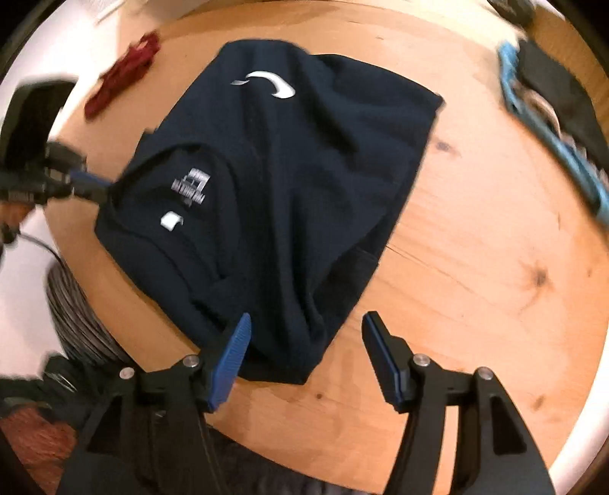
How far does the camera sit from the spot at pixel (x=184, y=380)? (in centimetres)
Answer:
6.3 centimetres
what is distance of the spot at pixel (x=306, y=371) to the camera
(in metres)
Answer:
0.152 metres
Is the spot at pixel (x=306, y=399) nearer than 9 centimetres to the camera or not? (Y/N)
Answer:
N
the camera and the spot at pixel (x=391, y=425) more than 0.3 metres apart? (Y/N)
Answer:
N
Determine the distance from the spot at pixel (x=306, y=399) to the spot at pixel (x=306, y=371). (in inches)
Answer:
1.2 inches
